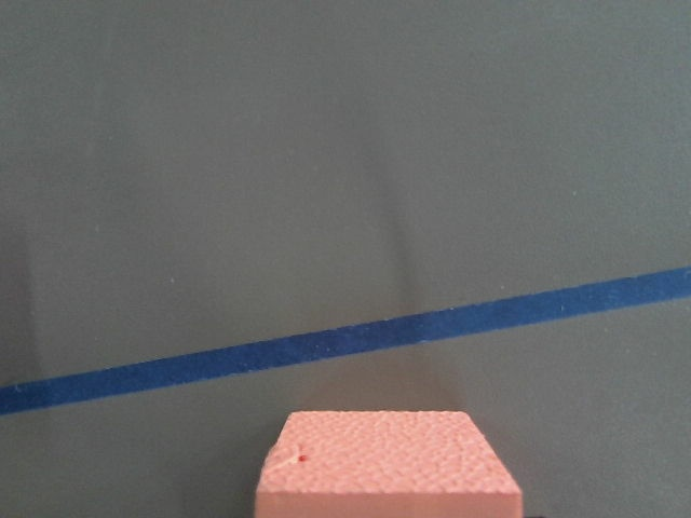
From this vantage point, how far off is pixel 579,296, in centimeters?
17
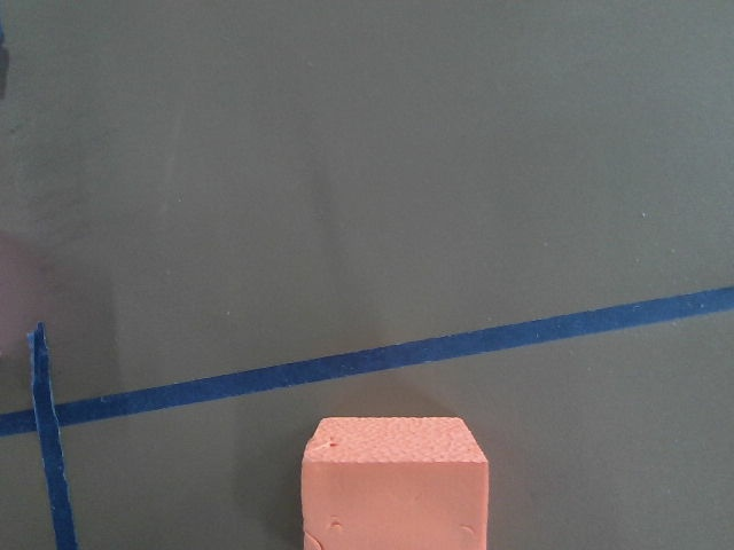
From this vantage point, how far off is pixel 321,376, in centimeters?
22
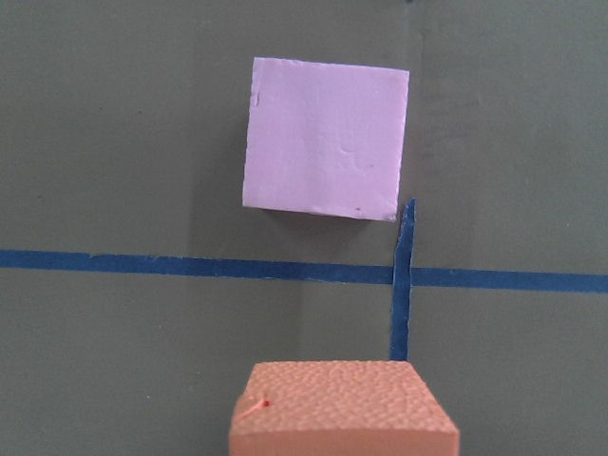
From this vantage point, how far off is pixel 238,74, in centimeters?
23
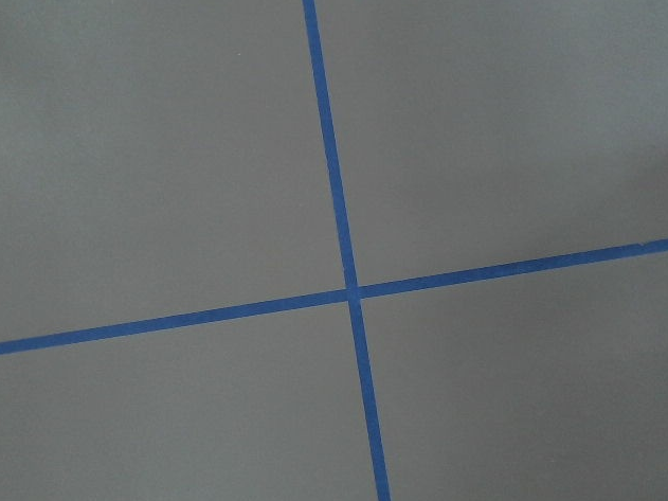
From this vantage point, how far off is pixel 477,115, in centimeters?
40
